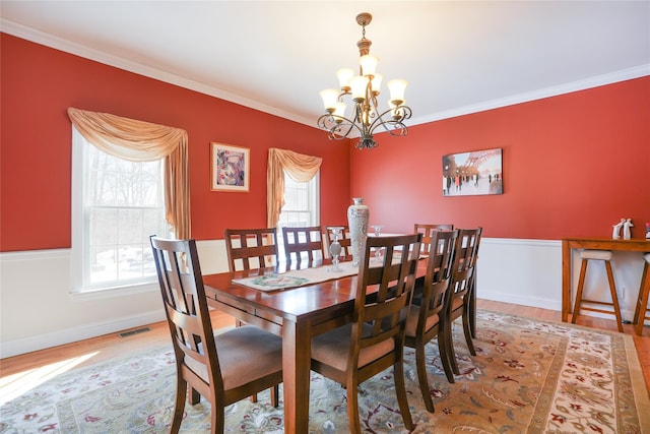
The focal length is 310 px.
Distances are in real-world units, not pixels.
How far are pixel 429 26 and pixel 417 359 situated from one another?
252 centimetres

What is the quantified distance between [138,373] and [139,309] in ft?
3.77

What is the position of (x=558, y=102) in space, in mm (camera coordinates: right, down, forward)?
(2813, -1385, 3695)

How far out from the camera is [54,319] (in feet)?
8.86

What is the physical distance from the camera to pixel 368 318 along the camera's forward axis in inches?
54.7

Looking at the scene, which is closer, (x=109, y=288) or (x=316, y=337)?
(x=316, y=337)

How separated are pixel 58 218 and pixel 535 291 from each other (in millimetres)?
5221

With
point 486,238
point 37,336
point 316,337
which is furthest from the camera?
point 486,238

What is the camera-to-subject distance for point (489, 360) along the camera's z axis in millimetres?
2410

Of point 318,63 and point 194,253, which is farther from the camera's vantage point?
point 318,63

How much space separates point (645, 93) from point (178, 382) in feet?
16.1

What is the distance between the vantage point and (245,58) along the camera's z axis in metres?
3.03

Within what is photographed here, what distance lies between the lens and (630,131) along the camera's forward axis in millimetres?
3285

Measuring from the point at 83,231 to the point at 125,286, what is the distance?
660 millimetres

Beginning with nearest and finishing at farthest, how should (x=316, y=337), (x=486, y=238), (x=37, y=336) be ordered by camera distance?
(x=316, y=337)
(x=37, y=336)
(x=486, y=238)

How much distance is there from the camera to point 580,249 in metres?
3.46

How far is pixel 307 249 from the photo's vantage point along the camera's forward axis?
2734 millimetres

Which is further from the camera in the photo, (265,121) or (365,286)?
(265,121)

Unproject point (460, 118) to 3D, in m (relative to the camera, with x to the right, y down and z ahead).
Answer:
(1.96, -1.42, 4.43)

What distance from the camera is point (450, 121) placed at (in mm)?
4512

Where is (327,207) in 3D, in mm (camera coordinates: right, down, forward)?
(44, -158, 5285)

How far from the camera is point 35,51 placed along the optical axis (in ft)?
8.52

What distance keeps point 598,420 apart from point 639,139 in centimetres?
307
